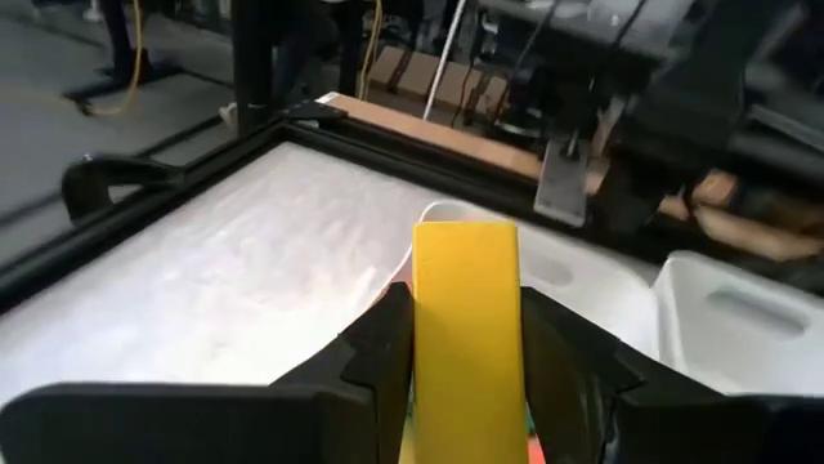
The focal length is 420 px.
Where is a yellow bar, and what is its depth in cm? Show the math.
Pixel: (470, 404)
Edges: (415, 343), (521, 343)
Span in pixels = 521 − 415 = 106 px
Physical span ≈ 2.4 cm
Distance from the camera = focal length × physical span ÷ span in pixels = 420 × 2.4 ÷ 106 = 9.5 cm
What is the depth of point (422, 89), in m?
2.722
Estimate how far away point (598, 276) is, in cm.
24.9
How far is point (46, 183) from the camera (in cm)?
167.2
